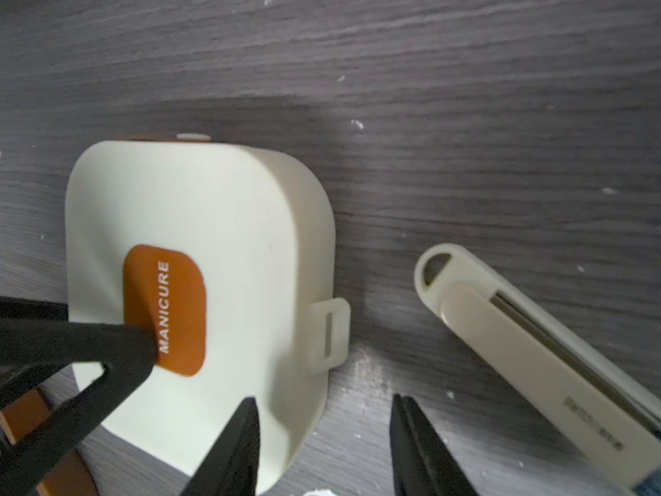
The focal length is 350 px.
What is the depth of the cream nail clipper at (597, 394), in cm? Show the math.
Physical size: about 2.1 cm
Opposite edges: (565, 437), (618, 367)
Apparent size = sqrt((618 - 565)^2 + (437 - 367)^2) = 88 px
Depth = focal length * physical size / apparent size = 350 * 2.1 / 88 = 8.4 cm
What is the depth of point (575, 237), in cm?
9.1
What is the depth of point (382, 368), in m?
0.119
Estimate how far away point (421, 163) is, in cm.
10.6
